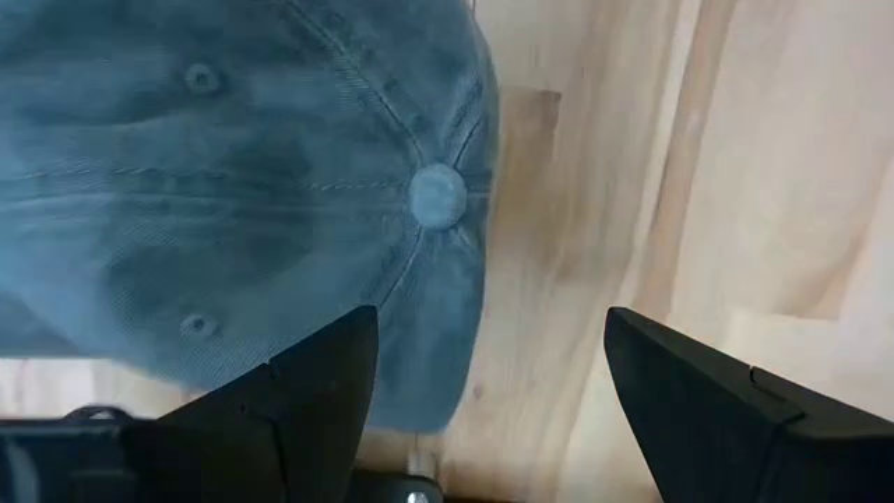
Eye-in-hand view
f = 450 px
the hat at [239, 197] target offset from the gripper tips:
left by 0.07 m / up by 0.03 m / forward by 0.02 m
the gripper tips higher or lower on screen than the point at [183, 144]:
lower
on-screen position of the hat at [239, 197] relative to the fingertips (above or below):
above
